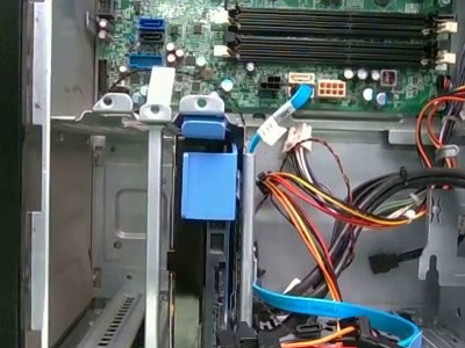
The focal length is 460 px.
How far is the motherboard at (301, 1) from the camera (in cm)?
32.0
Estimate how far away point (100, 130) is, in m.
0.285
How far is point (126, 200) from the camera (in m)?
0.338
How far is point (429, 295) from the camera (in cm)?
34.2
